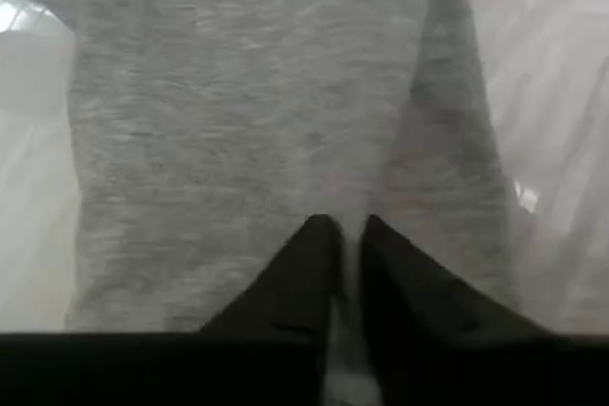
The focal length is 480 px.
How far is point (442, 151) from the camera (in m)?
0.122
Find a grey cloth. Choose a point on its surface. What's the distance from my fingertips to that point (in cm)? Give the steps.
Where the fingertips would meet: at (340, 238), depth ≈ 10.9 cm
Grey cloth: at (278, 88), depth ≈ 12.8 cm
Forward = object depth - fingertip depth = 12.8 - 10.9 = 1.9 cm
Right of the fingertips ≈ -1.5 cm
Down from the fingertips ≈ -3.7 cm
Distance = √(forward² + right² + down²) = √(1.9² + (-1.5)² + (-3.7)²) = 4.4 cm
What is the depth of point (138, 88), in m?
0.133
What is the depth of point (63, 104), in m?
0.146
